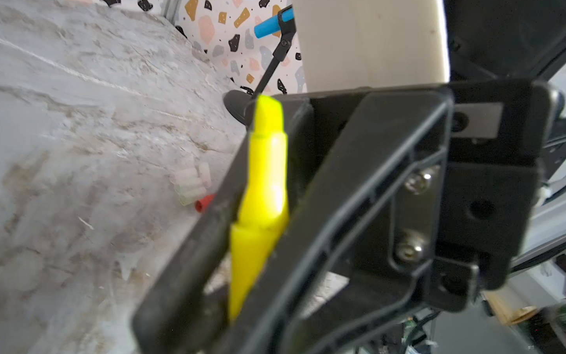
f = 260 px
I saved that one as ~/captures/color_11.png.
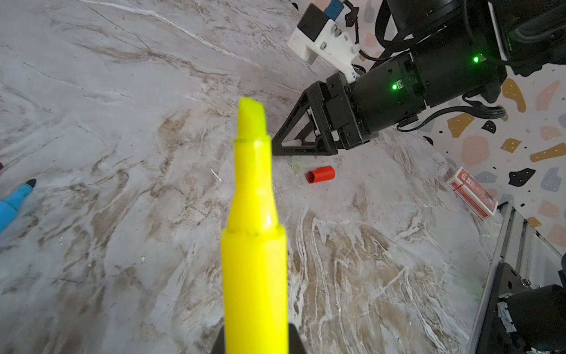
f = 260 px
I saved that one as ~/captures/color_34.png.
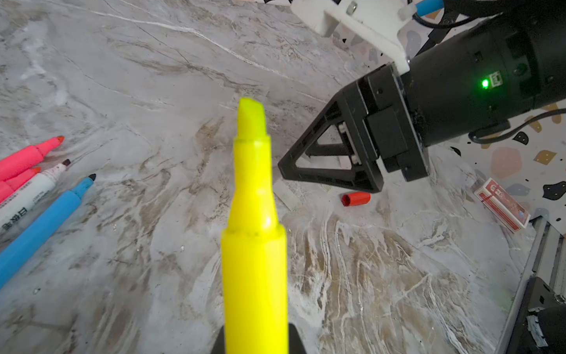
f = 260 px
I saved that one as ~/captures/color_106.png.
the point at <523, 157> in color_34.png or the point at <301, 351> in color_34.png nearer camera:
point at <301, 351> in color_34.png
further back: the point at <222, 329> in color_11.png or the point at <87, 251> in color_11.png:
point at <87, 251> in color_11.png
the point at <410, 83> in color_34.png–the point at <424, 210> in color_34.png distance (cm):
25.4
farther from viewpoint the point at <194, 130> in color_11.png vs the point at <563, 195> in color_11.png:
point at <194, 130> in color_11.png
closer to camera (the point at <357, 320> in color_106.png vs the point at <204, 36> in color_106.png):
point at <357, 320> in color_106.png
